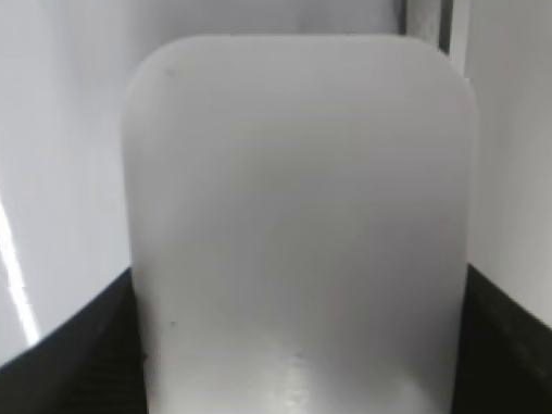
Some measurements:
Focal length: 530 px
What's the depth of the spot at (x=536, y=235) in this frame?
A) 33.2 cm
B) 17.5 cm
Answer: B) 17.5 cm
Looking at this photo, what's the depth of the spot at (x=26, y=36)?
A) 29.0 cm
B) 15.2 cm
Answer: B) 15.2 cm
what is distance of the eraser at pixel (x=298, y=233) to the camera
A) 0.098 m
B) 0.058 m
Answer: A) 0.098 m
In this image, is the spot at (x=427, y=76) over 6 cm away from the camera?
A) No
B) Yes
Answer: B) Yes
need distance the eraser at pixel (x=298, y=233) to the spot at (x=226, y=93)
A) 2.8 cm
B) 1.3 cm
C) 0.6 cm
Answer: A) 2.8 cm
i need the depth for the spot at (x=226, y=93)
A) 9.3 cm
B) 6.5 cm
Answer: A) 9.3 cm
